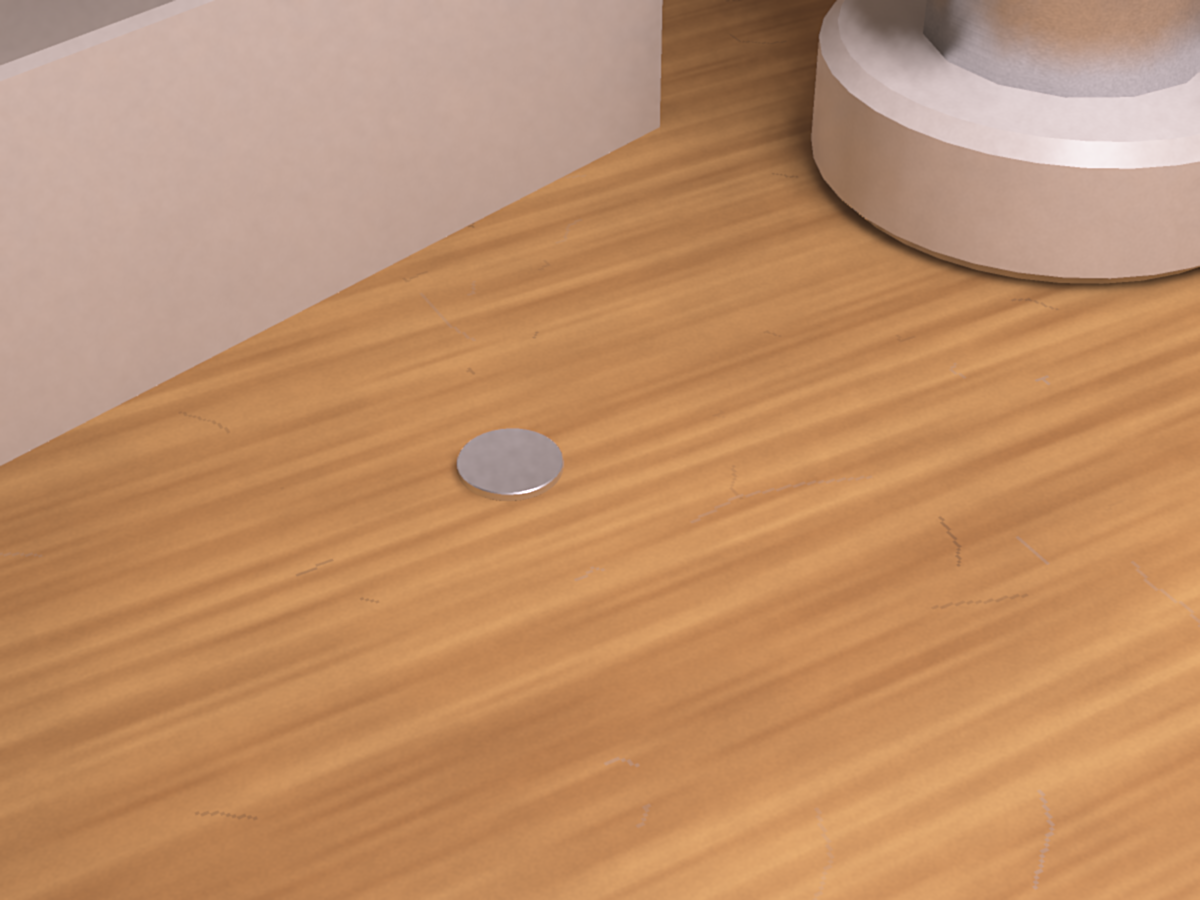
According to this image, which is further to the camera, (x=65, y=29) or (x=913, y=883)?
(x=65, y=29)

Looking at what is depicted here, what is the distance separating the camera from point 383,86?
38.6 centimetres

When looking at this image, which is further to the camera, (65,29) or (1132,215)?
(65,29)

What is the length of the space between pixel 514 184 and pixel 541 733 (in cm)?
17.1

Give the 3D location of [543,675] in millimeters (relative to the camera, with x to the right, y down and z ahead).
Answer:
(-10, 38, 309)

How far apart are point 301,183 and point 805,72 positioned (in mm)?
163

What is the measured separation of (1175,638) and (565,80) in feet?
0.639

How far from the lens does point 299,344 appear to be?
1.268ft

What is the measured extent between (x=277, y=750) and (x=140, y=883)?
1.24 inches

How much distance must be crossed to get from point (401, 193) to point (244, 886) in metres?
0.178

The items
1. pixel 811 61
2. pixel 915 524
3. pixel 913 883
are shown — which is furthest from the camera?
pixel 811 61

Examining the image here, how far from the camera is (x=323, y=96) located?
0.374 meters

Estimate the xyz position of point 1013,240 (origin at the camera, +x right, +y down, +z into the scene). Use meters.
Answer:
(0.089, -0.045, 0.397)

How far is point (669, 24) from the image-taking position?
509mm

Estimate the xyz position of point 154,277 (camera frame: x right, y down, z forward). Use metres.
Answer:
(-0.088, -0.034, 0.362)

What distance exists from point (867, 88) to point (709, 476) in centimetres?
10.8

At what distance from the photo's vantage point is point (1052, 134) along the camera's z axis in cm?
38.6

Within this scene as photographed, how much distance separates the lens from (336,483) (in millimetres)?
350

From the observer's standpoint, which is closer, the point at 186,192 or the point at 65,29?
the point at 186,192

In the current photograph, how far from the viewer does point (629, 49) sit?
0.440 metres

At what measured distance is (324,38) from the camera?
368 millimetres

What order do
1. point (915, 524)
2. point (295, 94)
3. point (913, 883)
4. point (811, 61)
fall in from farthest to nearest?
point (811, 61)
point (295, 94)
point (915, 524)
point (913, 883)

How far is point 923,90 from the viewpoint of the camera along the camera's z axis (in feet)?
1.318
